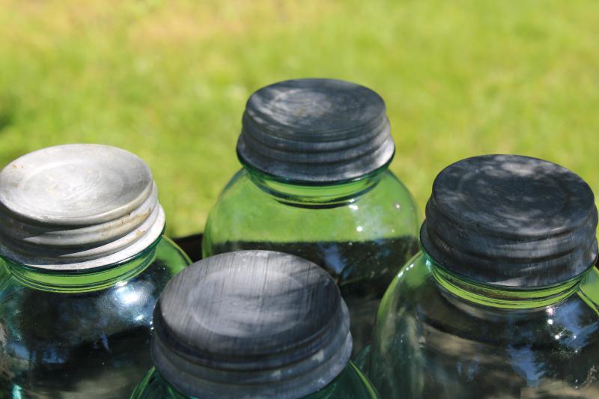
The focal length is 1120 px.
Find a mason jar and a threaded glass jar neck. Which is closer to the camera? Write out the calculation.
Mason jar: at (320, 189), depth ≈ 51.6 cm
Threaded glass jar neck: at (500, 292), depth ≈ 44.0 cm
Comparison: 44.0 < 51.6
Closer: threaded glass jar neck
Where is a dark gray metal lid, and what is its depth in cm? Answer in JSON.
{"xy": [251, 327], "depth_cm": 39.2}
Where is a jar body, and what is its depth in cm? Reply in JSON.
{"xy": [331, 391], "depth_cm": 41.7}
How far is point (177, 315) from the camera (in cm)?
39.7
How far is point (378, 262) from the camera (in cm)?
55.2
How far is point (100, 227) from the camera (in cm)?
44.9
